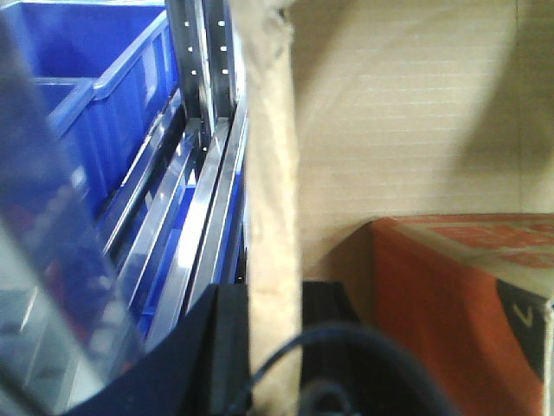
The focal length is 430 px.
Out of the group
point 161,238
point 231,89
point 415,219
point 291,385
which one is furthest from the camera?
point 231,89

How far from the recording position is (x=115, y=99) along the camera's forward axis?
647 mm

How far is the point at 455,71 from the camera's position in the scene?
251mm

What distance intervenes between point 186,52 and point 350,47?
559 mm

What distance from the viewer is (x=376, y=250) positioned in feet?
0.83

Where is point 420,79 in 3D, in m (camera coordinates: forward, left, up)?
(0.251, -0.090, 0.063)

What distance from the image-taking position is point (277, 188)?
0.254 ft

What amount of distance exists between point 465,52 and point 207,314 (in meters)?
0.23

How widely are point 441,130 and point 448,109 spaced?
13mm

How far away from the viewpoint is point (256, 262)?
0.08 metres

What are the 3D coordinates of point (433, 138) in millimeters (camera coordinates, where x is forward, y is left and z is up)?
(257, -100, 30)

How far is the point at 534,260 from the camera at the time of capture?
0.15 m

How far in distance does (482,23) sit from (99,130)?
50.3 cm

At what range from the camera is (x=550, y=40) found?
24.7cm

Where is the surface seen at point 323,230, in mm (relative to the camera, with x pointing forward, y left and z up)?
(263, -35, -26)

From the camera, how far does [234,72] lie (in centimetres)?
82.9

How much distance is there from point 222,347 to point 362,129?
0.19m

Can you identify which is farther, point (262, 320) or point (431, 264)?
point (431, 264)

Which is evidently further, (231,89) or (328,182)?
(231,89)

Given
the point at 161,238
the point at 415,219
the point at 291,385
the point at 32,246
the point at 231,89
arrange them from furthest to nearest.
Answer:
the point at 231,89 → the point at 161,238 → the point at 415,219 → the point at 32,246 → the point at 291,385

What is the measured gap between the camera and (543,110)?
10.03 inches

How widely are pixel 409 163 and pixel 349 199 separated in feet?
0.14

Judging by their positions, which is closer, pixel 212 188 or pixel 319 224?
pixel 319 224
